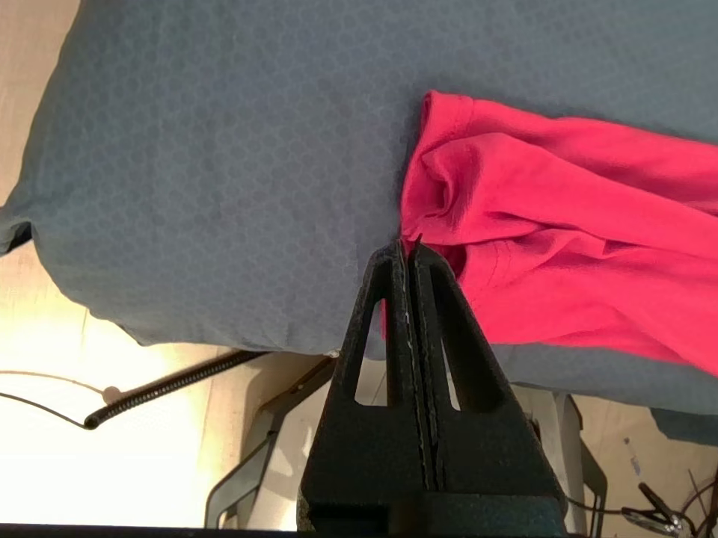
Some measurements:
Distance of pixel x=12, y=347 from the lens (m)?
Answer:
Pixel x=12, y=347 sits about 0.701 m away.
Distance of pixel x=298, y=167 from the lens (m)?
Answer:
Pixel x=298, y=167 sits about 0.231 m away.
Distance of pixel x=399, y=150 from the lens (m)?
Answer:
Pixel x=399, y=150 sits about 0.239 m away.
